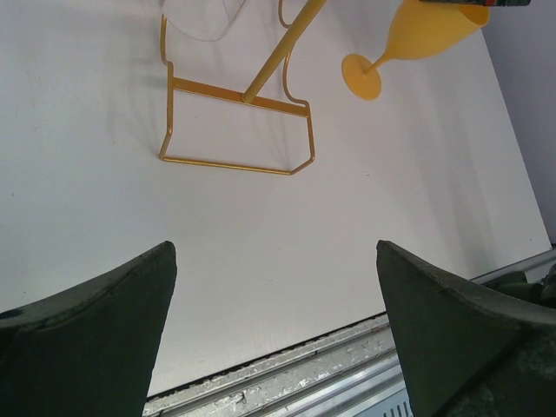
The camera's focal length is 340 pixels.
Can you tell how far point [85, 166] is from the camera? Give it in millimetres.
Answer:
294 millimetres
Which is closer to where the photo was taken from, point [294, 147] or point [164, 198]?
Answer:
point [164, 198]
If I'm looking through this camera, how far away is point [54, 119]? Give it in millimetres.
Answer:
290 millimetres
Along the viewing direction, how far away is point [453, 314]? Give it in millimetres.
Answer:
84 millimetres
What's the camera depth reading for point [199, 307]? Give it in millimetres.
Answer:
313 millimetres
